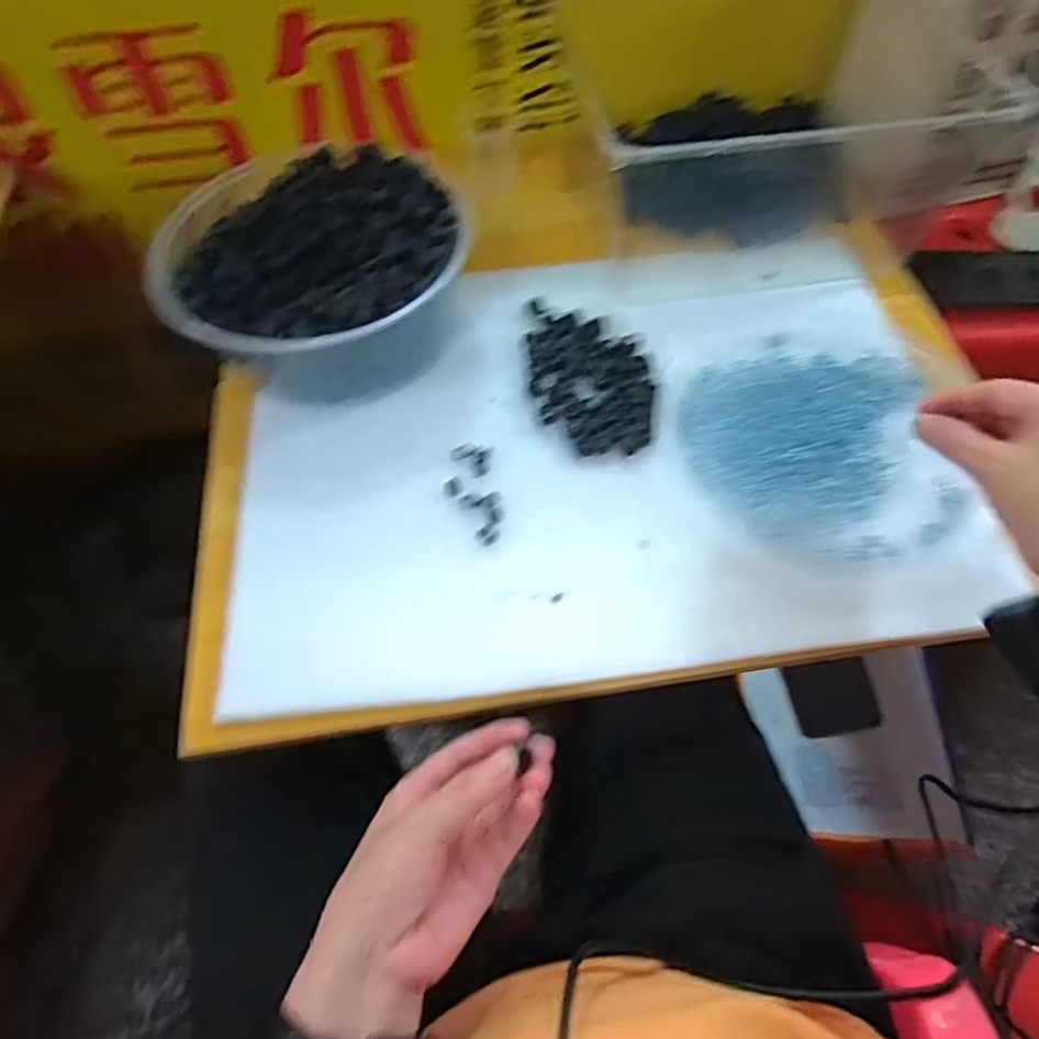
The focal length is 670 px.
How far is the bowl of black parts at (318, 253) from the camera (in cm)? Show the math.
Endpoints: (144, 261), (465, 261)
Physical size ≈ 26.3 cm
Size in the image = 465 − 144 = 321 px
Distance from the camera = focal length × physical size / size in the image = 670 × 26.3 / 321 = 54.9 cm
